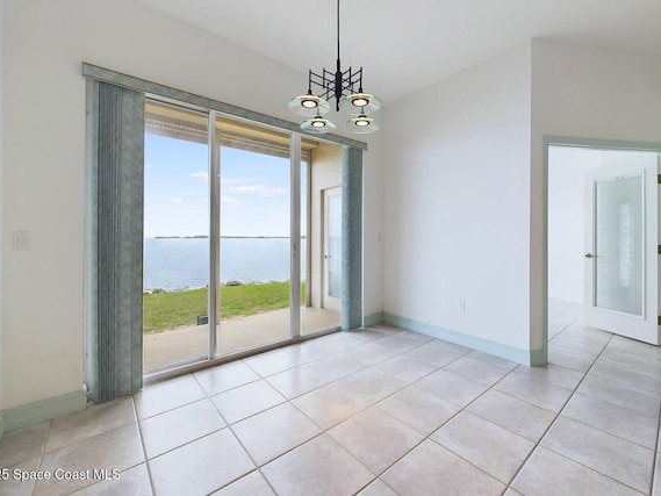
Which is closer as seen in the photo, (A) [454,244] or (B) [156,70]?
(B) [156,70]

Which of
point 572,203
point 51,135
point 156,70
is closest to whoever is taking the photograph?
point 51,135

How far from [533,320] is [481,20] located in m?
2.82

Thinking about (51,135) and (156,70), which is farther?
(156,70)

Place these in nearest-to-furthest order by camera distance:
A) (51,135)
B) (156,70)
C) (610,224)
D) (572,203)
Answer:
(51,135) < (156,70) < (610,224) < (572,203)

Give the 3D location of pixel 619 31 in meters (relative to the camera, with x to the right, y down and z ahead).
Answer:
(2.72, -2.03, 2.74)

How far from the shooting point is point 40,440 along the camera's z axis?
191 cm

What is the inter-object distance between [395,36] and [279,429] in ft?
11.4

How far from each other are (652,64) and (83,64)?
535 centimetres

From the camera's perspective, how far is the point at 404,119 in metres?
4.09

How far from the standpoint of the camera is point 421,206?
391cm

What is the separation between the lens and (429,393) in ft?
7.93

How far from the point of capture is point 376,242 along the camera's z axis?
436 centimetres

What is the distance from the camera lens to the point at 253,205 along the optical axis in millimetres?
3551

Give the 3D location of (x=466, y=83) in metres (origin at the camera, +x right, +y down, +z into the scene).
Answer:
(1.56, -1.89, 3.40)

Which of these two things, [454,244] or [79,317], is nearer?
[79,317]

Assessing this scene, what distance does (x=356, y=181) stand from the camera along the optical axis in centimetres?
409

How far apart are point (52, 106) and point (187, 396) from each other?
7.61 feet

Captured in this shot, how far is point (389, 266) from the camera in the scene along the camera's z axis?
4357 millimetres

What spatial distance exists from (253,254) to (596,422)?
11.1ft

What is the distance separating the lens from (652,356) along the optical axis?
10.1 ft

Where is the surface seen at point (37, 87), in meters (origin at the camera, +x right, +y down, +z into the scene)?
(-1.98, -1.08, 2.09)

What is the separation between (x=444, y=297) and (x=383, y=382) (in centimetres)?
153
